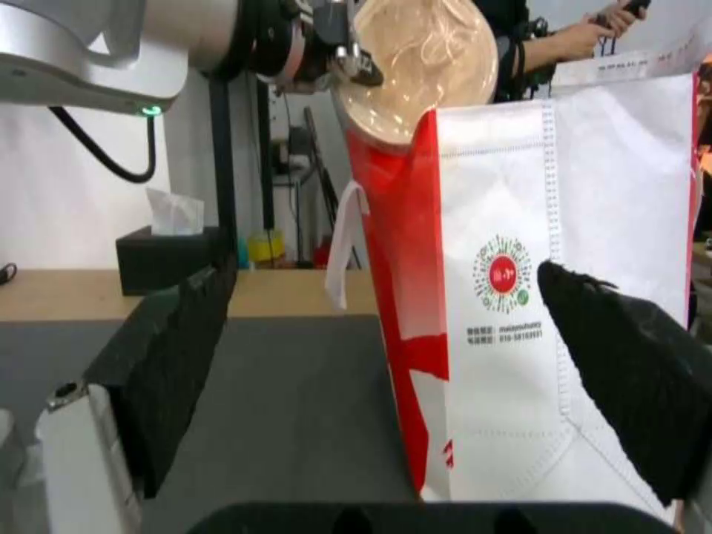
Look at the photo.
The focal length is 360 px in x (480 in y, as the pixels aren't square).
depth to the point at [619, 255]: 275 mm
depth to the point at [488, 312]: 288 mm
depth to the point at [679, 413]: 74 mm
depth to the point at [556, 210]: 281 mm
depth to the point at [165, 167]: 888 mm
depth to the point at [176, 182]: 932 mm
